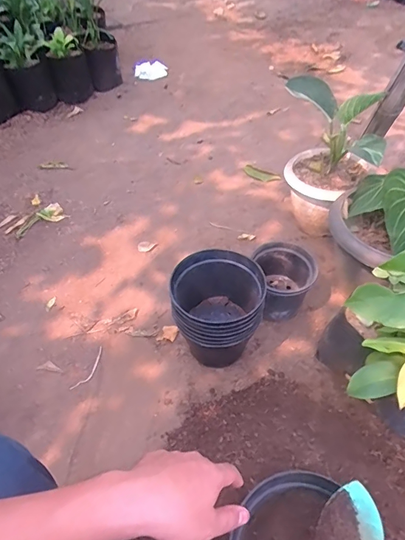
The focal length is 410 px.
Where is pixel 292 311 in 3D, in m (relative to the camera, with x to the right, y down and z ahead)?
(0.199, 0.093, 0.901)

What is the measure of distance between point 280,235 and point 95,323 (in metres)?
0.53

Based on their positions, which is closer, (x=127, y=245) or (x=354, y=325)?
(x=354, y=325)

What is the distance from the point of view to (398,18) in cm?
198.5

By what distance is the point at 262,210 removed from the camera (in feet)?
3.76

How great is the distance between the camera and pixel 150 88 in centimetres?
152.8

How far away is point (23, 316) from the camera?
91.9 centimetres

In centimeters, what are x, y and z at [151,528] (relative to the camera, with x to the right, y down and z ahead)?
(-3.6, 18.2, 28.6)

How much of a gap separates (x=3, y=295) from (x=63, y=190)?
0.38 m

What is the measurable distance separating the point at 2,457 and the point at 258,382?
1.787ft

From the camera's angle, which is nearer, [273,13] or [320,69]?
[320,69]

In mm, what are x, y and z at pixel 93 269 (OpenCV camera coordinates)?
(-271, -1, 1004)

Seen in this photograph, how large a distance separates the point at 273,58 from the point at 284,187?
2.879 ft

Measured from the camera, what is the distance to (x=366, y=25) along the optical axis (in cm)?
195.7

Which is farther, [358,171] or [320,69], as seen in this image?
[320,69]

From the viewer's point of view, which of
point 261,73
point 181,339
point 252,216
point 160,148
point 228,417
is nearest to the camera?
point 228,417

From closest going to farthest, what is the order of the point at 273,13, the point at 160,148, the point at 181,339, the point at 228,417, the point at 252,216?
the point at 228,417 < the point at 181,339 < the point at 252,216 < the point at 160,148 < the point at 273,13

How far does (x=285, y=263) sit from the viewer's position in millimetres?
905

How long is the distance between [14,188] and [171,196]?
0.46m

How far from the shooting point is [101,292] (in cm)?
96.6

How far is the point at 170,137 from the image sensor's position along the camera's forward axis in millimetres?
1357

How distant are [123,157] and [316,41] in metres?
1.18

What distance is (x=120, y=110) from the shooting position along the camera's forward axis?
1.41 metres
